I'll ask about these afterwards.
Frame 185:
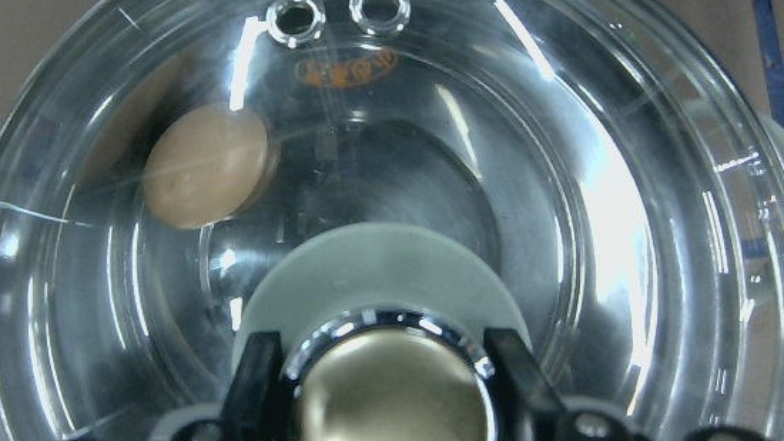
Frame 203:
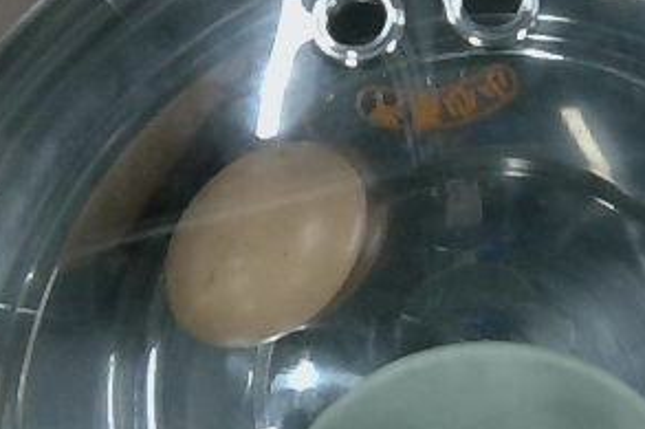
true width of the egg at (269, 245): 5.9cm.
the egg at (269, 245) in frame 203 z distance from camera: 25.8cm.
